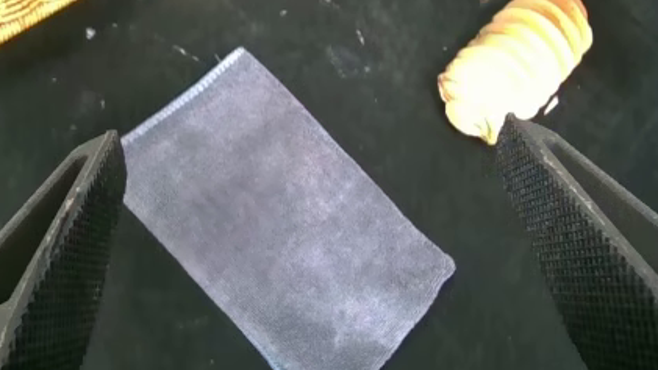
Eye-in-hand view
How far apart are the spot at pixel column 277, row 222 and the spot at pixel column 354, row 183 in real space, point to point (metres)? 0.054
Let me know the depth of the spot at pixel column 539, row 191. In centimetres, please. 11.0
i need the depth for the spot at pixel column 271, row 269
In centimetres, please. 26.0
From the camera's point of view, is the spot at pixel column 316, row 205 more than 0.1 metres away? Yes.
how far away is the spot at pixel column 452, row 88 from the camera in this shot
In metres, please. 0.336
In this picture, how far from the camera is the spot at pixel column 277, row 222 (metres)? 0.270
